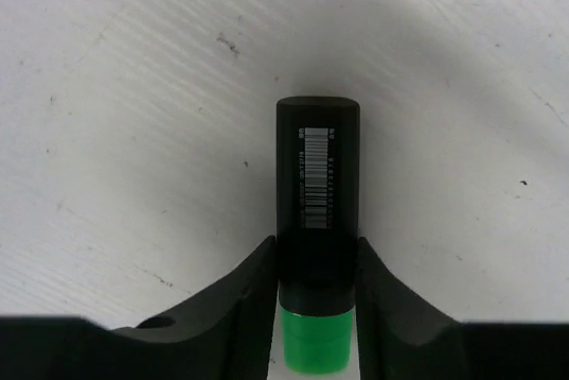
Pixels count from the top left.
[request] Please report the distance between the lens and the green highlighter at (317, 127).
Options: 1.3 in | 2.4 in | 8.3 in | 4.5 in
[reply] 4.5 in
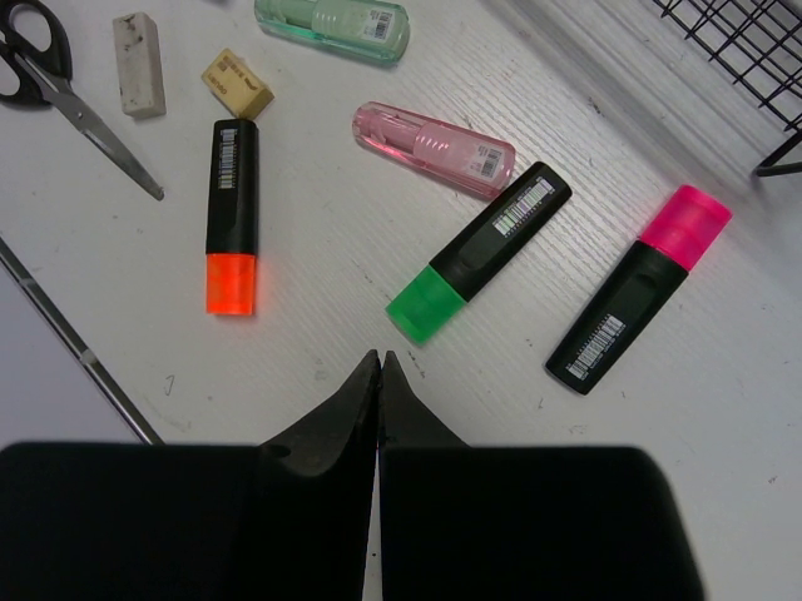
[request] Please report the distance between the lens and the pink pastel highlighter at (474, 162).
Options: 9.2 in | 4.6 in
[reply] 9.2 in
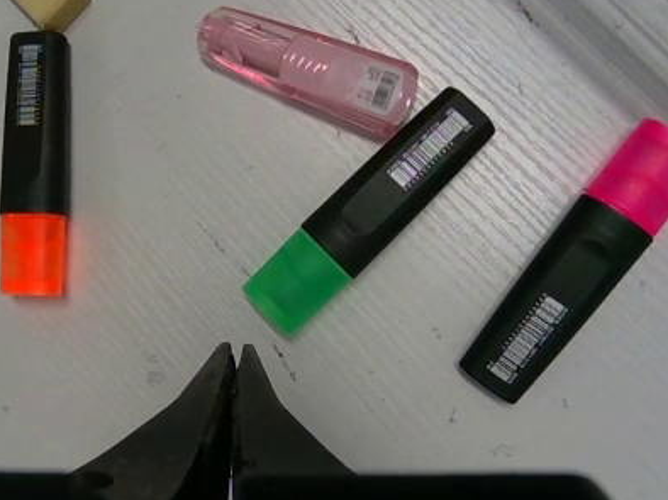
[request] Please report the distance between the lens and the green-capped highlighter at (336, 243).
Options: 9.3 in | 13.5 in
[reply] 9.3 in
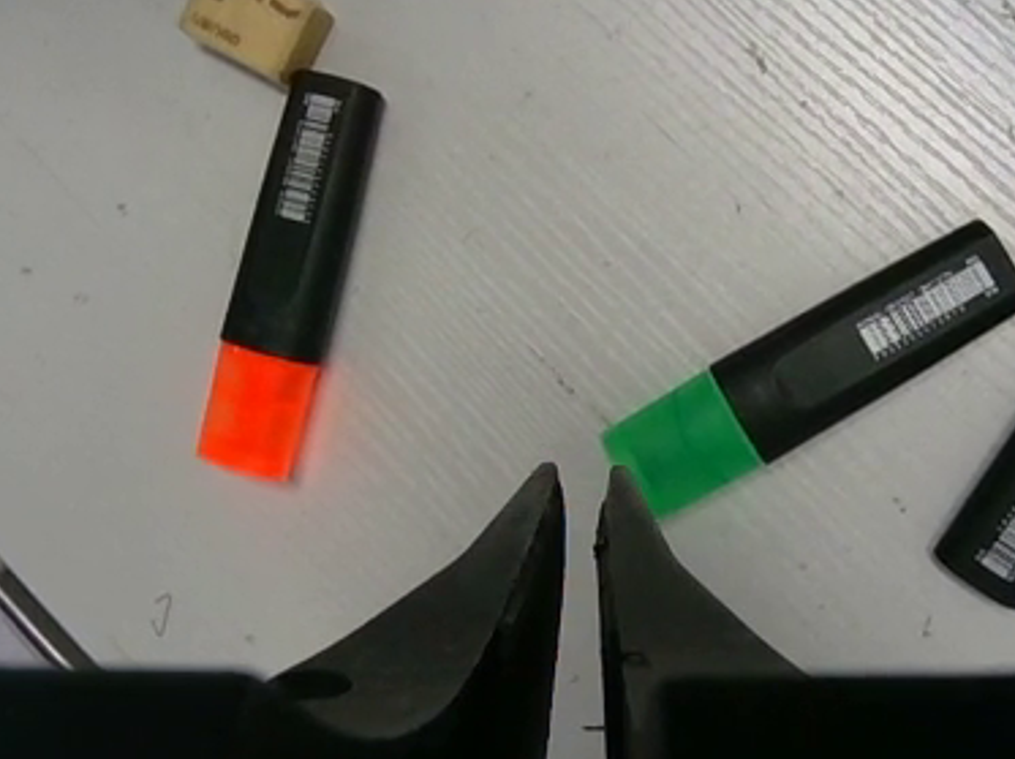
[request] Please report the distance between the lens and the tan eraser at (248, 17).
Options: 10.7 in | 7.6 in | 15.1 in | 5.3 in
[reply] 10.7 in
